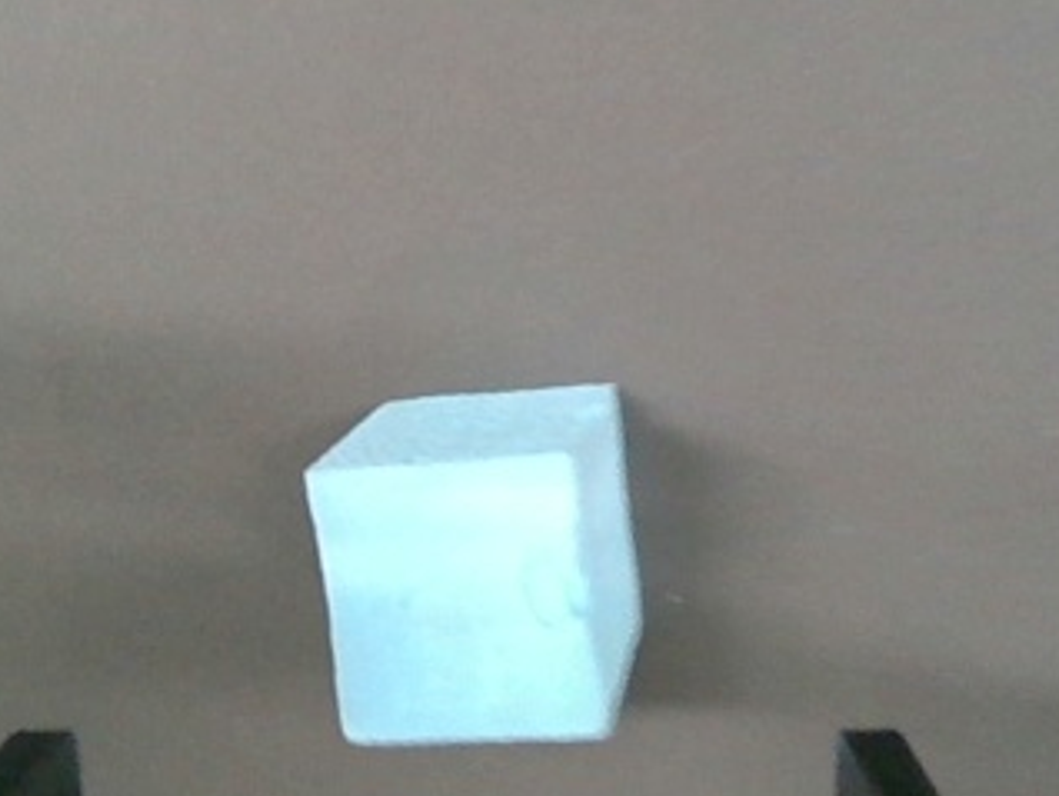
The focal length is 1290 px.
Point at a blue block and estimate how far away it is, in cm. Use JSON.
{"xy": [477, 547], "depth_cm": 25.6}
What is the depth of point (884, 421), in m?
0.296
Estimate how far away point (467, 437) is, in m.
0.270
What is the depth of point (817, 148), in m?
0.287
